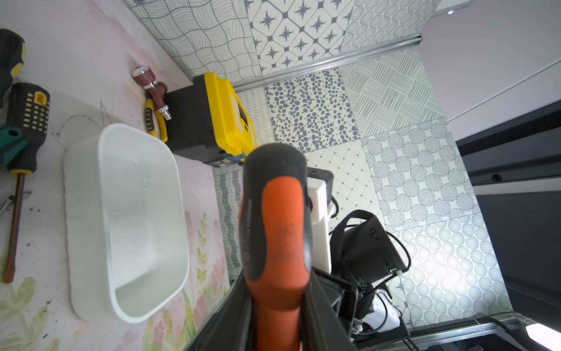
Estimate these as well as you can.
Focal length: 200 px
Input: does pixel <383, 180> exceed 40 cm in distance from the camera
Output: yes
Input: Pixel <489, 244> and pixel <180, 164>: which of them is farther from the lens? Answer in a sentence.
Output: That would be pixel <489, 244>.
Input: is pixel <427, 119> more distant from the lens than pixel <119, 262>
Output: yes
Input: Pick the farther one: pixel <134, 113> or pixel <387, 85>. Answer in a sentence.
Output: That's pixel <387, 85>.
